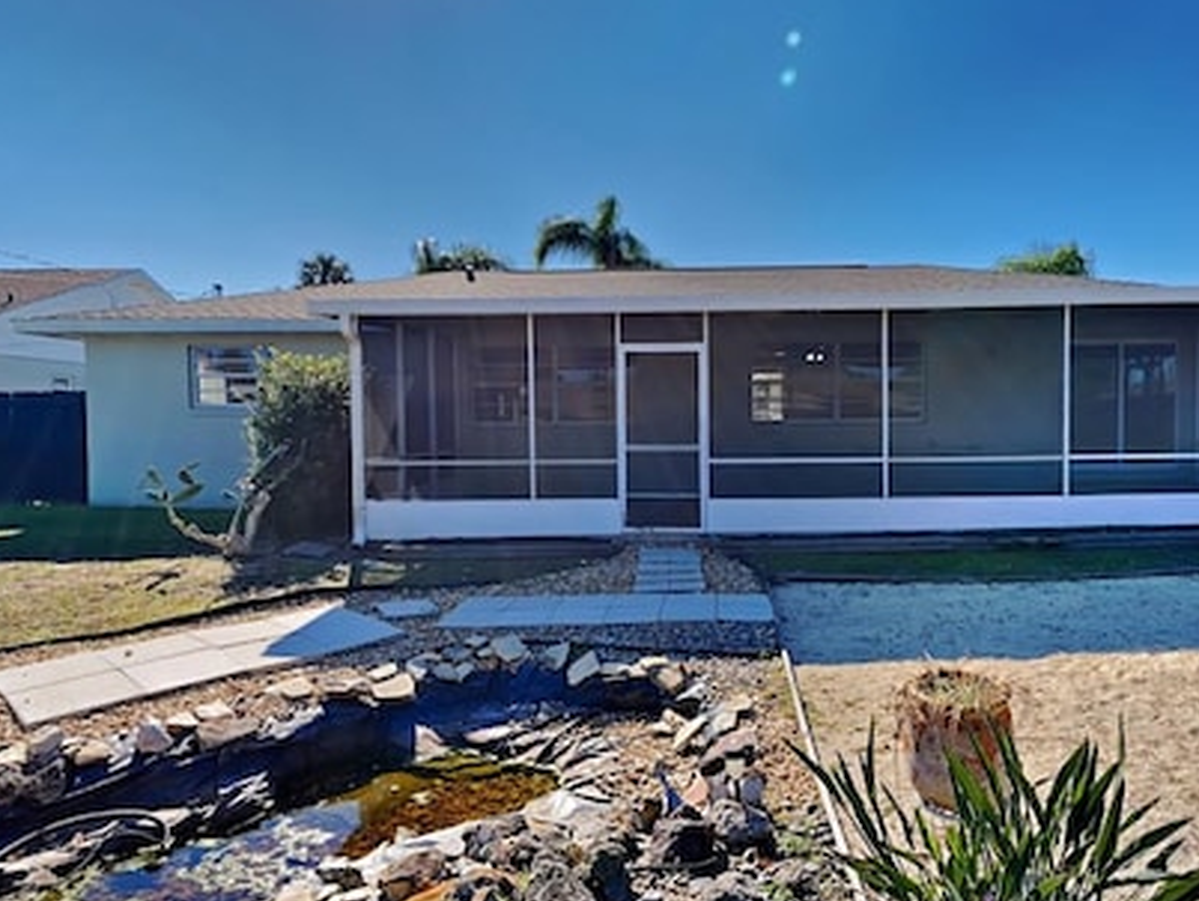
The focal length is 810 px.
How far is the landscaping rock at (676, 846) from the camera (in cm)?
308.8
